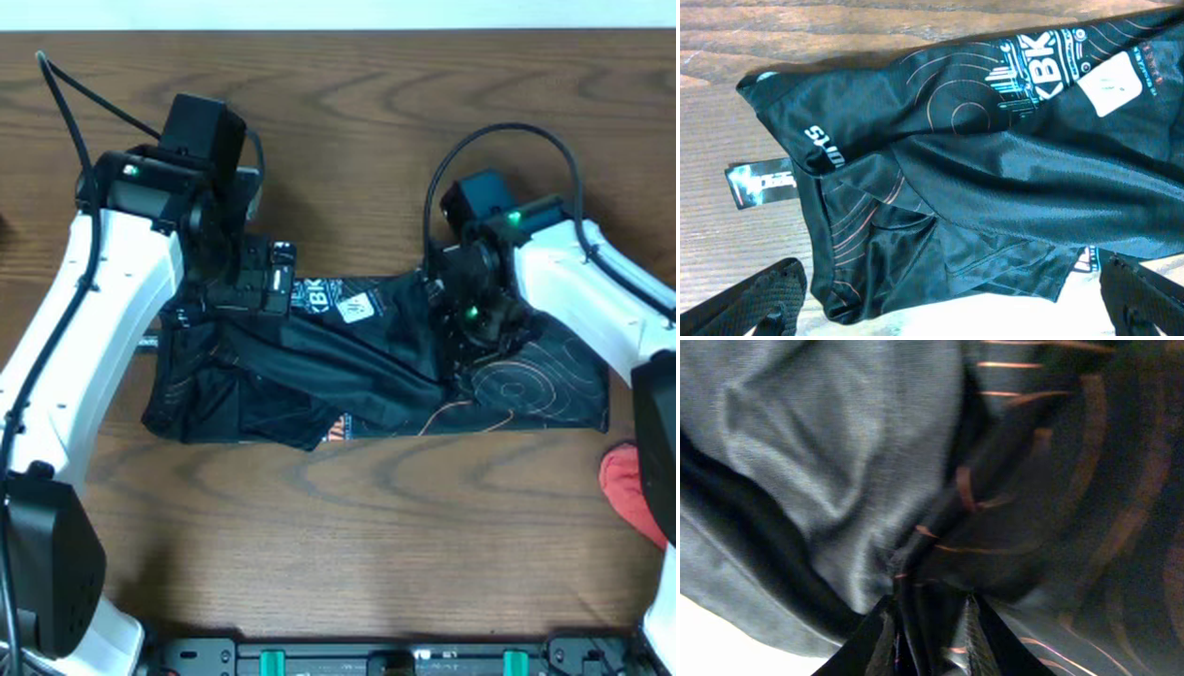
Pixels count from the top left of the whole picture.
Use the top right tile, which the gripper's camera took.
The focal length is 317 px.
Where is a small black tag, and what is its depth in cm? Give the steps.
Position in the image: (763, 184)
Endpoints: (730, 188), (792, 174)
Size in the image = sqrt((792 - 730)**2 + (188 - 174)**2) = 64 px
Actual size ~ 4.5 cm
Distance from the camera = focal length * actual size / size in the image = 317 * 4.5 / 64 = 22.3 cm
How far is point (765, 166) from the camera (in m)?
0.22
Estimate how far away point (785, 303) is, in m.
0.09
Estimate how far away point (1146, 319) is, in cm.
7.5
